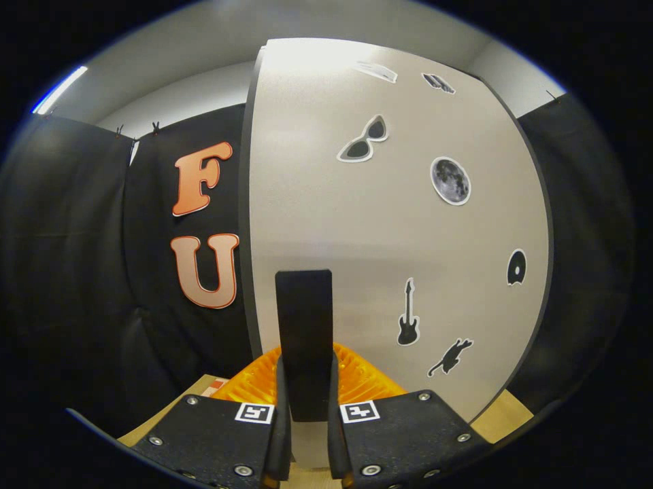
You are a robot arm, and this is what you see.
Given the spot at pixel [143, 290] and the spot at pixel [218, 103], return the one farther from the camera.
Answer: the spot at pixel [218, 103]
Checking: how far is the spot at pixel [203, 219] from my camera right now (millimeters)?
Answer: I'd say 677 mm.
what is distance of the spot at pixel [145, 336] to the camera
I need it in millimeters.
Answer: I'd say 606 mm.
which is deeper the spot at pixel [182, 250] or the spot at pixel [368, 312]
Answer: The more distant is the spot at pixel [182, 250].
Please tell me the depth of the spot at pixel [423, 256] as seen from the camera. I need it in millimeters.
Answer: 160 mm.
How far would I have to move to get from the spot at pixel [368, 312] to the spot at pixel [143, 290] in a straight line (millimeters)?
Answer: ~912 mm
